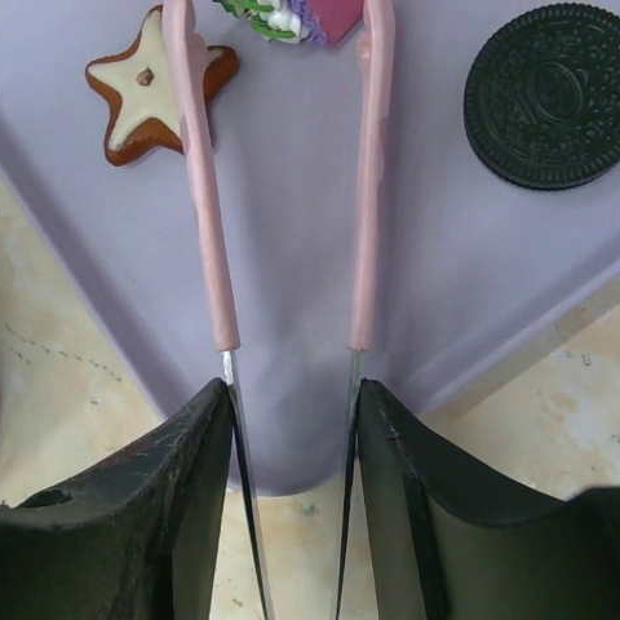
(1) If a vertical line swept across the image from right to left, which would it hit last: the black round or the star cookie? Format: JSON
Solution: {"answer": "the star cookie"}
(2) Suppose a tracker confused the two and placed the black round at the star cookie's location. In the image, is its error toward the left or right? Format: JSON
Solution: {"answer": "left"}
